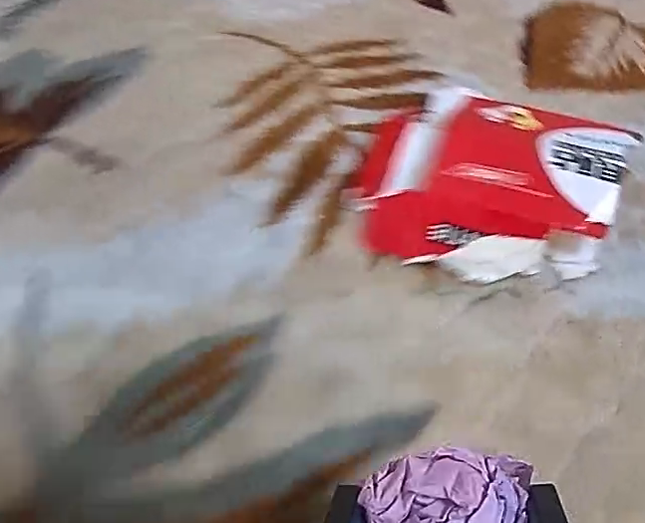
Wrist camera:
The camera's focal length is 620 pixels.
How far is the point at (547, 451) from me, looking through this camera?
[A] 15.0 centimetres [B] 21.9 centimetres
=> [A]
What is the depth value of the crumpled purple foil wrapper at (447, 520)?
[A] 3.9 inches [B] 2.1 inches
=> [A]
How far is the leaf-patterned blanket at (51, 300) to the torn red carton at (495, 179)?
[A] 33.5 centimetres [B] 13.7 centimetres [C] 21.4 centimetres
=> [B]
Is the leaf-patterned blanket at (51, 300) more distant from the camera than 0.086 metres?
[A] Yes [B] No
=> [A]
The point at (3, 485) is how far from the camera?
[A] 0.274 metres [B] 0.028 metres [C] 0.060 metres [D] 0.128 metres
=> [D]
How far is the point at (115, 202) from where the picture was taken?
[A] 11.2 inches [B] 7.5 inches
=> [B]
